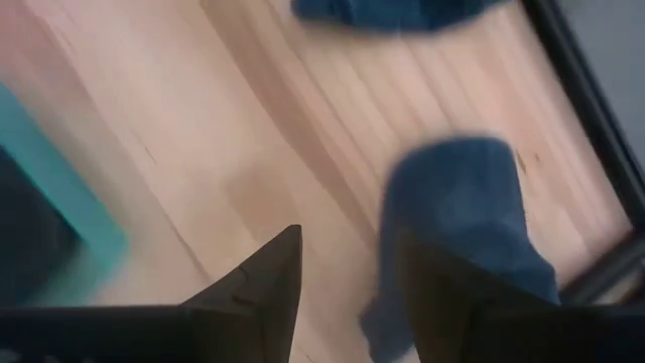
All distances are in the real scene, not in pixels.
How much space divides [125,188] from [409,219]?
23.1cm

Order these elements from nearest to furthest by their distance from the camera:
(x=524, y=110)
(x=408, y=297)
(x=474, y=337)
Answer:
(x=474, y=337) → (x=408, y=297) → (x=524, y=110)

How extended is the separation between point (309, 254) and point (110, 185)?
16.9 cm

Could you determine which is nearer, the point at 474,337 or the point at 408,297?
the point at 474,337

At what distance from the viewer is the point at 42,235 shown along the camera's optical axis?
211 mm

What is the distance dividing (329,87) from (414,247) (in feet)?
0.737

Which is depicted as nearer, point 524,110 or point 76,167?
point 76,167

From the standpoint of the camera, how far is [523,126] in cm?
32.6

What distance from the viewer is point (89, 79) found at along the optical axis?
0.821 ft

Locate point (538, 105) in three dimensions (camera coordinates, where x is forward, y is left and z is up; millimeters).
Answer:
(329, -221, 79)

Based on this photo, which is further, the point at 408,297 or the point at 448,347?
the point at 408,297

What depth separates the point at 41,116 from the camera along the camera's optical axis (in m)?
0.244

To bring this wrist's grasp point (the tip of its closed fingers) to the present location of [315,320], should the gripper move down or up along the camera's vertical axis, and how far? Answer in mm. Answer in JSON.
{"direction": "down", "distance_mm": 101}

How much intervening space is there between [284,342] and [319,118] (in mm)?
228

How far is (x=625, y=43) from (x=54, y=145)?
0.545 m

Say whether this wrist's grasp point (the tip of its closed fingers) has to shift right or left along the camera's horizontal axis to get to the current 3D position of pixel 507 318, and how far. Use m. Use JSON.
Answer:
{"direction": "right", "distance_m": 0.021}

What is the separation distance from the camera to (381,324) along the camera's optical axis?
26.7 cm

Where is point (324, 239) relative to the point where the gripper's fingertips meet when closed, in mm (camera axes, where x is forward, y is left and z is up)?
(177, 8, -31)

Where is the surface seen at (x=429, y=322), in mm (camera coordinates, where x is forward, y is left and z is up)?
(80, -27, -34)

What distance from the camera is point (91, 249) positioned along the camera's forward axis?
24.2cm

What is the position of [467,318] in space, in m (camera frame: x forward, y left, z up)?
(0.064, -0.029, -0.027)

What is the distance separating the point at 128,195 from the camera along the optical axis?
0.839 feet

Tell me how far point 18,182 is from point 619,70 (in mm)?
536

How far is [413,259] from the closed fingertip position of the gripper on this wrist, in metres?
0.025

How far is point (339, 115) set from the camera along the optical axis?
0.289 meters

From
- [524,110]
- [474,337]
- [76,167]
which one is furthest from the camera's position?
[524,110]

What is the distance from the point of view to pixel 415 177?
0.915ft
